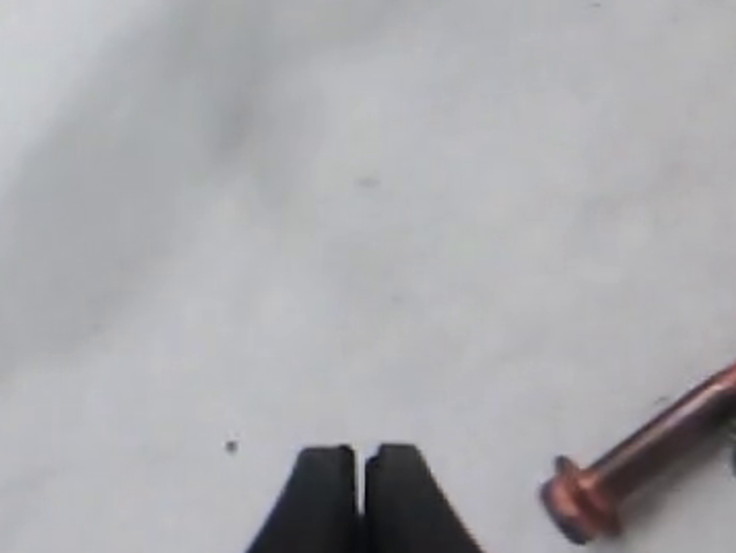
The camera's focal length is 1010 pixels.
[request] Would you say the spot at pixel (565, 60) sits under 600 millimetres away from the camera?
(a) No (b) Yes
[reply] b
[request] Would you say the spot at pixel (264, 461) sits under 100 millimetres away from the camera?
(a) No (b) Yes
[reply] a
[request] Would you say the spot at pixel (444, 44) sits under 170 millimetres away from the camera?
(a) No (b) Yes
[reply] a
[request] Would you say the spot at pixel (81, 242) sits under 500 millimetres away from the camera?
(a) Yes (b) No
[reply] a
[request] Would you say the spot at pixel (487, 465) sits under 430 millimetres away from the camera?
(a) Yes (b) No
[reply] a
